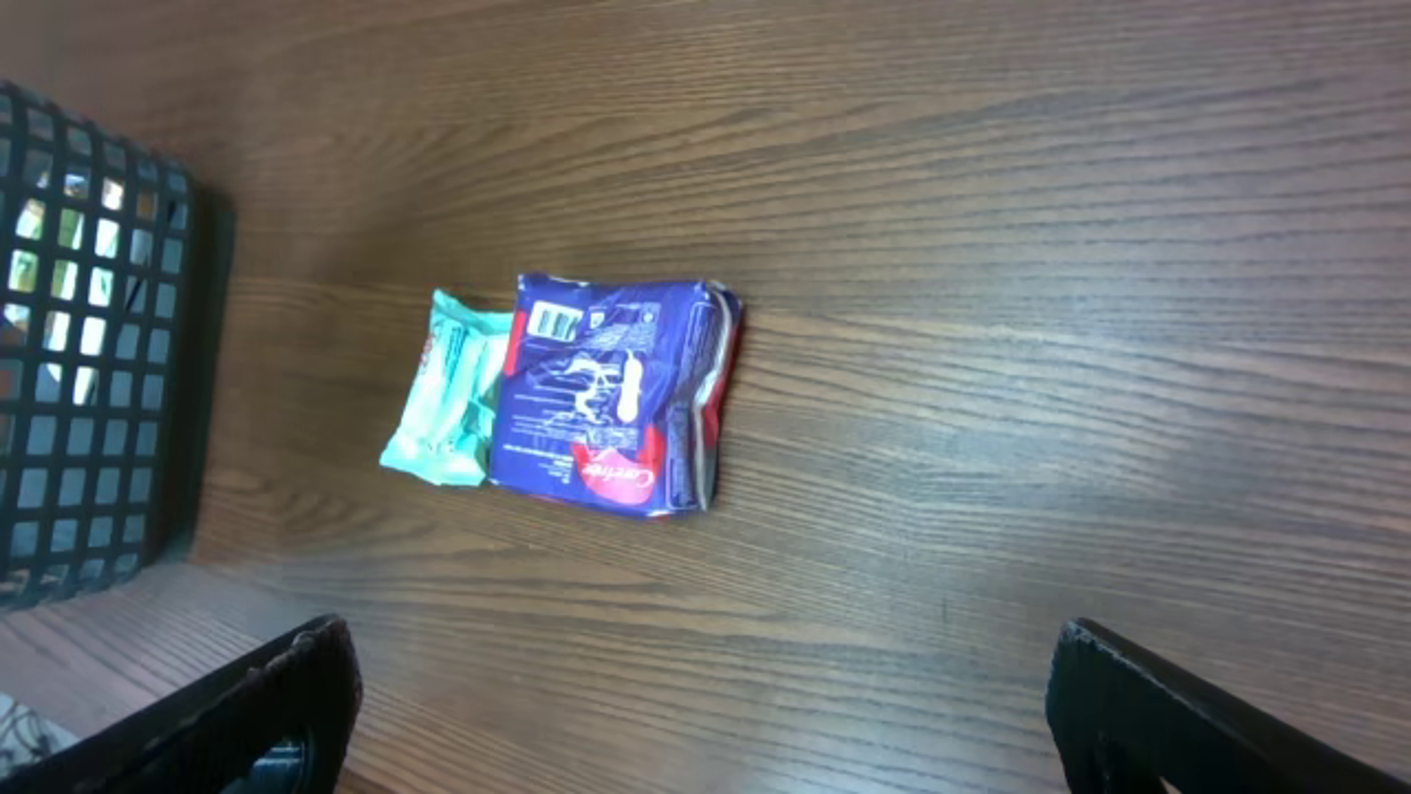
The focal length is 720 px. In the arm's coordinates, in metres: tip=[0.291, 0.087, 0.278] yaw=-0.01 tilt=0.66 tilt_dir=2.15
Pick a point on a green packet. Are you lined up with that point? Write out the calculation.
Green packet: pixel (437, 444)
Going straight down, the gripper lands at: (926, 519)
Offset right in the picture ≈ -0.295 m
Offset up in the picture ≈ 0.038 m
Picture right, in the arm's axes = (cos(yaw), sin(yaw)) = (cos(-0.01), sin(-0.01)) = (1.000, -0.010)
Picture up, in the arm's axes = (-sin(yaw), cos(yaw)) = (0.010, 1.000)
Move = offset right × picture right + offset up × picture up = -0.295 × (1.000, -0.010) + 0.038 × (0.010, 1.000) = (-0.295, 0.041) m
New position = tip + move = (0.291, 0.087) + (-0.295, 0.041) = (-0.004, 0.128) m
Distance to move = √((-0.295)² + 0.041²) = 0.298 m
Lined up (within 0.02 m)? 0.298 ≥ 0.02, so no
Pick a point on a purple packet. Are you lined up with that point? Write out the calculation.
Purple packet: pixel (620, 356)
Going straight down, the gripper lands at: (926, 519)
Offset right in the picture ≈ -0.147 m
Offset up in the picture ≈ 0.083 m
Picture right, in the arm's axes = (cos(yaw), sin(yaw)) = (cos(-0.01), sin(-0.01)) = (1.000, -0.010)
Picture up, in the arm's axes = (-sin(yaw), cos(yaw)) = (0.010, 1.000)
Move = offset right × picture right + offset up × picture up = -0.147 × (1.000, -0.010) + 0.083 × (0.010, 1.000) = (-0.146, 0.084) m
New position = tip + move = (0.291, 0.087) + (-0.146, 0.084) = (0.145, 0.171) m
Distance to move = √((-0.146)² + 0.084²) = 0.168 m
Lined up (within 0.02 m)? 0.168 ≥ 0.02, so no
